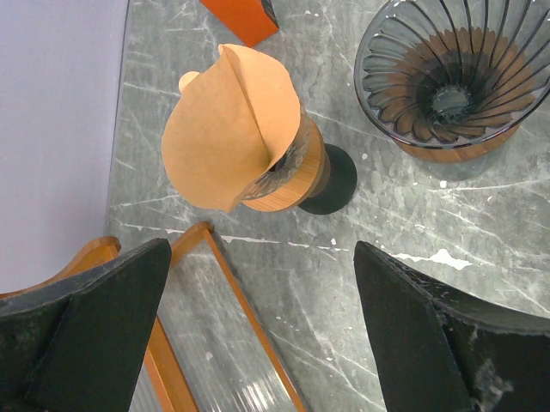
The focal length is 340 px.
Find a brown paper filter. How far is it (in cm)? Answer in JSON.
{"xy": [234, 122], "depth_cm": 26.6}
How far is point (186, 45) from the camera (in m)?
0.578
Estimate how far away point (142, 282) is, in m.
0.129
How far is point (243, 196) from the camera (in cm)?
22.8
